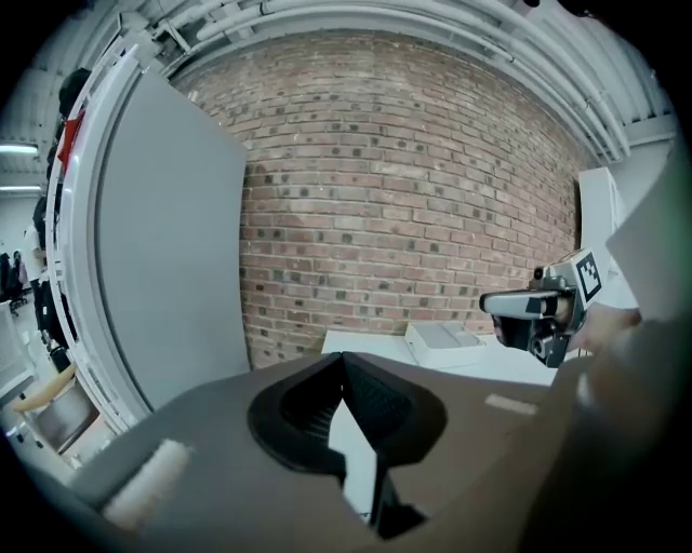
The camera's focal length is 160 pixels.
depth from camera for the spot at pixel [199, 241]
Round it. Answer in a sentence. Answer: Relative to the camera, the spot at pixel [199, 241] sits at a depth of 39 centimetres.
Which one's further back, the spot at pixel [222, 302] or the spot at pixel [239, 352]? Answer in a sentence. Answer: Of the spot at pixel [222, 302] and the spot at pixel [239, 352], the one farther from the camera is the spot at pixel [239, 352].
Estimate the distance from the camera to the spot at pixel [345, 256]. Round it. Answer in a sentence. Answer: The distance between the lens and the spot at pixel [345, 256] is 65 centimetres.
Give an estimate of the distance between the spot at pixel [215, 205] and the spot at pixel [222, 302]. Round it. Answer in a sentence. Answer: The segment joining the spot at pixel [215, 205] and the spot at pixel [222, 302] has a length of 34 centimetres.
